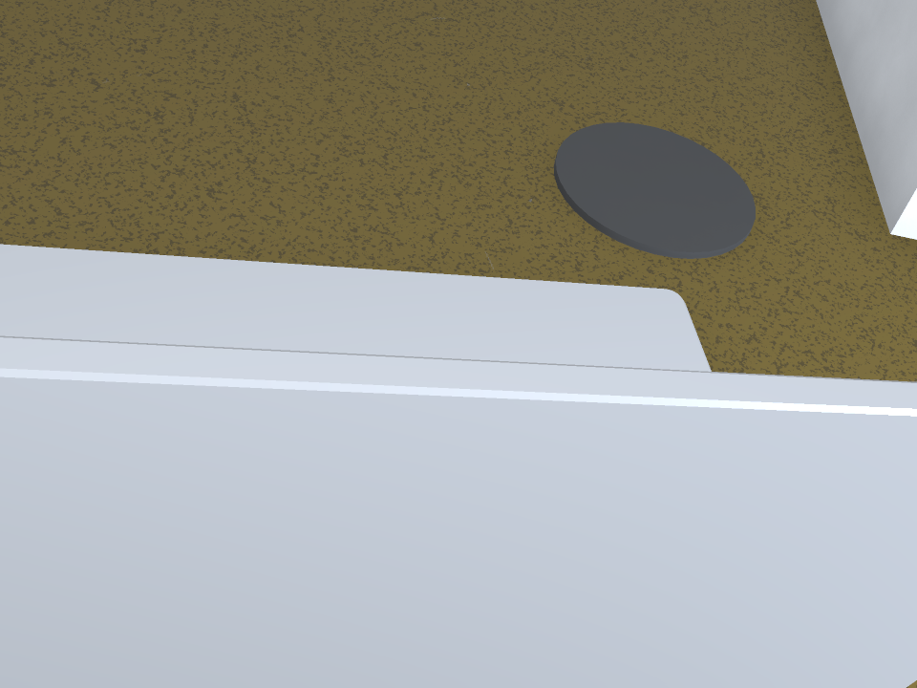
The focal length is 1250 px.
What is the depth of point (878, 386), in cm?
24.1
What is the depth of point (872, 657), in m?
0.35
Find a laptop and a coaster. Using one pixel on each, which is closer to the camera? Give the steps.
Laptop: at (430, 487), depth ~ 24.4 cm
Coaster: at (654, 190), depth ~ 61.6 cm
Compare the depths: 24.4 < 61.6
Answer: laptop
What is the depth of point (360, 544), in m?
0.26
